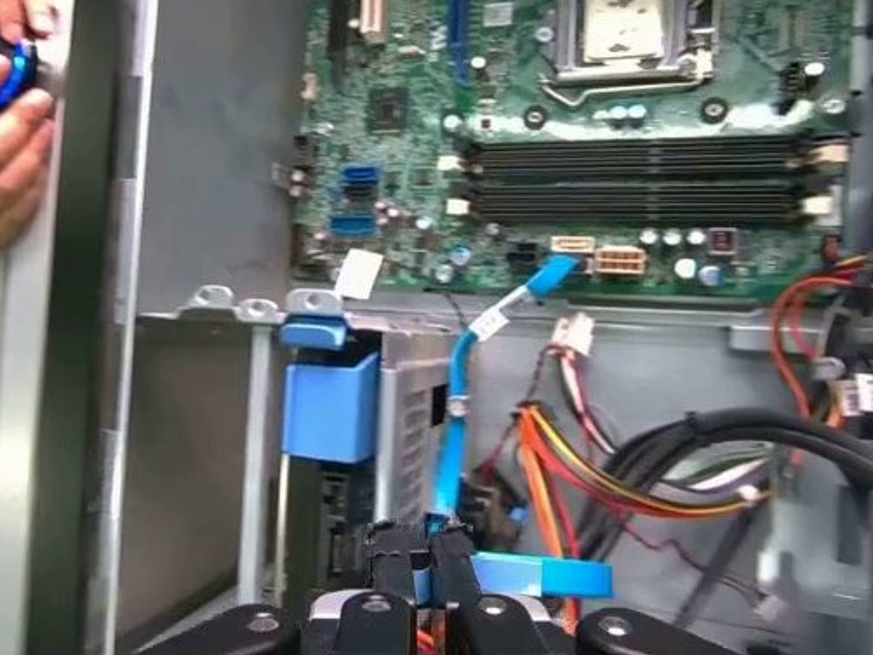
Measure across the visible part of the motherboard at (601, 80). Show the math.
True size ≈ 24.8 cm
Opposite edges: (304, 73), (846, 87)
Size in pixels = √((846 - 304)² + (87 - 73)²) = 542 px
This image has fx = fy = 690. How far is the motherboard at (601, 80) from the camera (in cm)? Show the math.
Depth = focal length × true size / size in pixels = 690 × 24.8 / 542 = 31.6 cm
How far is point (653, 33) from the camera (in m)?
0.30
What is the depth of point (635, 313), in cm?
31.2
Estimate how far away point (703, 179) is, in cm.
29.6
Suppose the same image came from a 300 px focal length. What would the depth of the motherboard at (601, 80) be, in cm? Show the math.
Depth = focal length × true size / size in pixels = 300 × 24.8 / 542 = 13.7 cm
